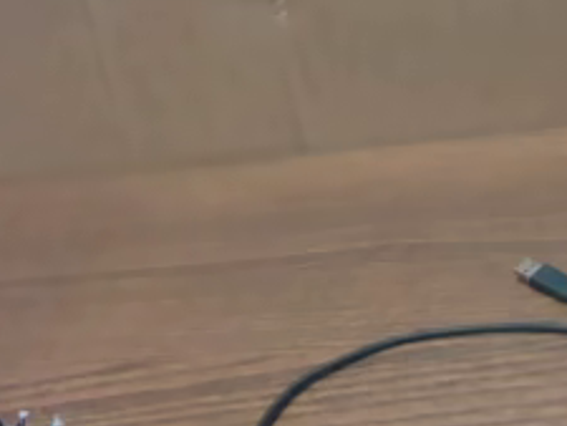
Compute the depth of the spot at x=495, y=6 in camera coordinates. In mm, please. Roughly 570 millimeters
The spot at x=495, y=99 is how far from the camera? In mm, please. Roughly 603 millimeters
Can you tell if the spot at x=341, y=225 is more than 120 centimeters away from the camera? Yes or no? No
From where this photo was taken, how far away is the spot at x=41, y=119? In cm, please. Roughly 71.2 centimeters
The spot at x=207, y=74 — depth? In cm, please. Roughly 65.5 centimeters
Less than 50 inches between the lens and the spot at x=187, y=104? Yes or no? Yes
